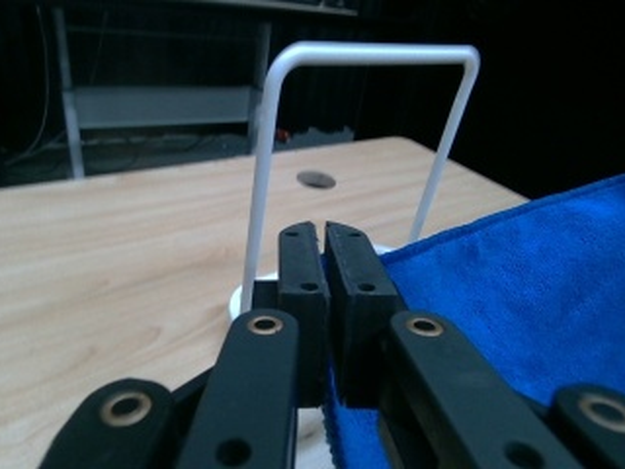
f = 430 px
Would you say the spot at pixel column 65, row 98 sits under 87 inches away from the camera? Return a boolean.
True
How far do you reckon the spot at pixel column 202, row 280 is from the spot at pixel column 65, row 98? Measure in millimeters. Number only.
1356
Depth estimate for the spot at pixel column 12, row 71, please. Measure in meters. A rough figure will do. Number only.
1.52
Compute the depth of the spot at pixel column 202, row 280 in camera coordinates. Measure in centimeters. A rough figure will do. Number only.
34
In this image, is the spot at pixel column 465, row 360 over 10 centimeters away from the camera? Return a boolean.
False
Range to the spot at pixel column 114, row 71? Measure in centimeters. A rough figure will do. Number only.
174
